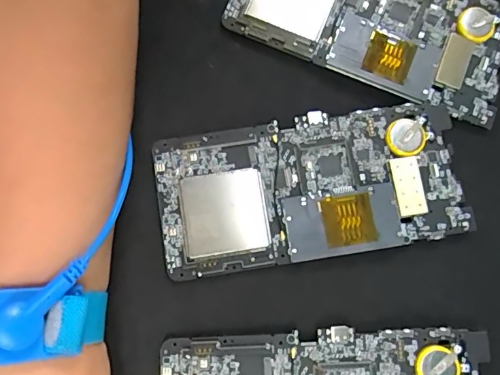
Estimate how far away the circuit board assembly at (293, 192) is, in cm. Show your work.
Edges: (159, 210), (450, 163)
True span ≈ 15.1 cm
Span in pixels = √((450 - 159)² + (210 - 163)²) = 295 px
Focal length ≈ 450 px
Distance from the camera = focal length · true span / span in pixels = 450 · 15.1 / 295 = 23.0 cm
